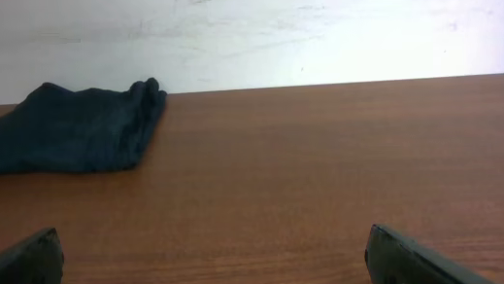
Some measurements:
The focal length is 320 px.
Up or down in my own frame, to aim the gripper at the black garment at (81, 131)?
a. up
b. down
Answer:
b
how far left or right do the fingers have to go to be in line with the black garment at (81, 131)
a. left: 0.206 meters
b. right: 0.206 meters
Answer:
a
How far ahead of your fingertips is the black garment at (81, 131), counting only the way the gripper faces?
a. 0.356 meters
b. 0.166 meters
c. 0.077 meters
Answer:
a
